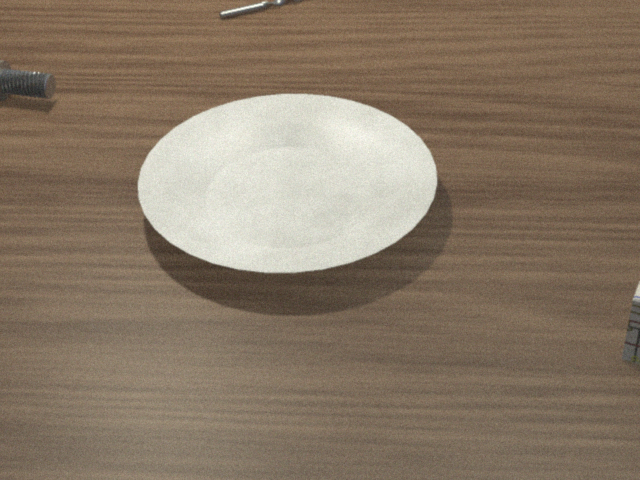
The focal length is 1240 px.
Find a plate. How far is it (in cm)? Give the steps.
Pixel: (287, 183)
Edges: (138, 187), (436, 178)
Span in the image = √((436 - 138)² + (187 - 178)²) = 298 px
Actual span ≈ 16.0 cm
Depth = focal length × actual span / span in the image = 1240 × 16.0 / 298 = 66.6 cm
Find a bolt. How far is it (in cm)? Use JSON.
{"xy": [25, 83], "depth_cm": 75.1}
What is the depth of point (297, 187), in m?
0.686
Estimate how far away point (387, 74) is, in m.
0.781
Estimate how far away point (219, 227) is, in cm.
66.0
